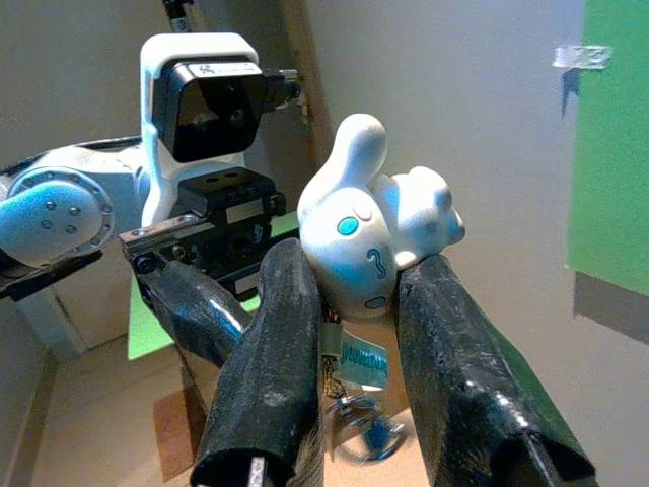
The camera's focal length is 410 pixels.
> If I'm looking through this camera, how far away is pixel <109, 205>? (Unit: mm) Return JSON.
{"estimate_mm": 237}
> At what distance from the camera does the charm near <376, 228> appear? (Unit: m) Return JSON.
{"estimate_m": 0.086}
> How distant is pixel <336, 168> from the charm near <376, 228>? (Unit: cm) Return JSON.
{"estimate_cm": 2.0}
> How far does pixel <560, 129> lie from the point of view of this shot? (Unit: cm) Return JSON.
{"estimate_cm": 48.5}
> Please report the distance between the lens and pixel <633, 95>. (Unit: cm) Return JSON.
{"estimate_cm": 39.6}
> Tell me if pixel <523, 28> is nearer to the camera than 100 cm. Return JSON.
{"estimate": true}
